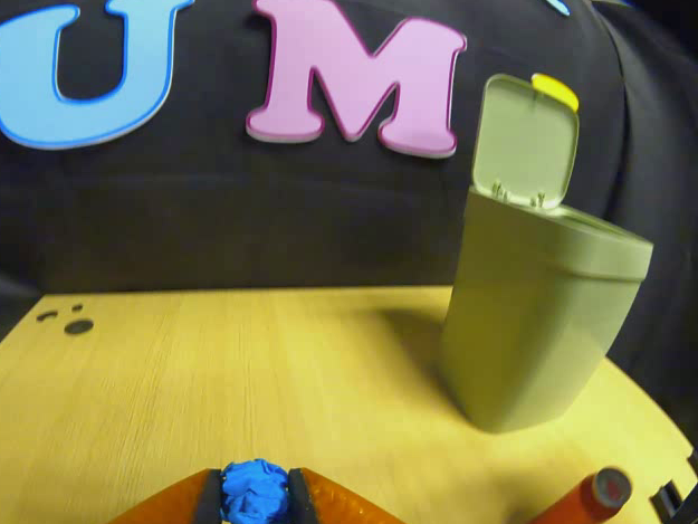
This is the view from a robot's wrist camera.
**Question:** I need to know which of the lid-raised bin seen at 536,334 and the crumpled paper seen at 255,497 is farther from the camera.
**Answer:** the lid-raised bin

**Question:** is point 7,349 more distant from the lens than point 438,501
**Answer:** yes

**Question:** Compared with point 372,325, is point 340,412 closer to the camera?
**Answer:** yes

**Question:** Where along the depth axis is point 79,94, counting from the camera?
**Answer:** 0.360m

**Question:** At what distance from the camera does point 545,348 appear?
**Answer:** 0.345m

